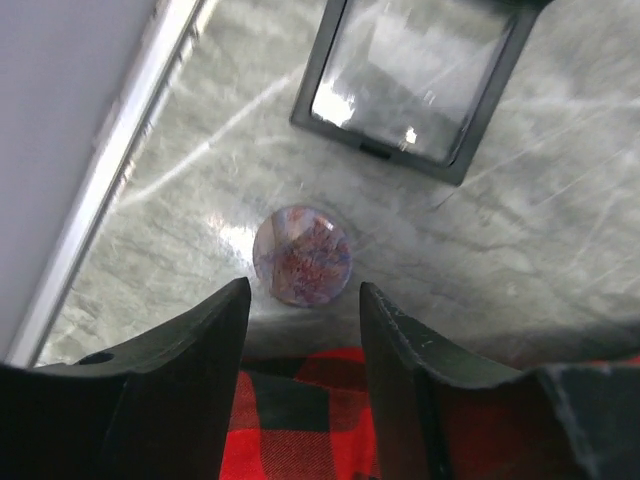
<question>How far ahead, along the approach direction, is the brooch from the gripper fingers?</question>
<answer>0.020 m</answer>
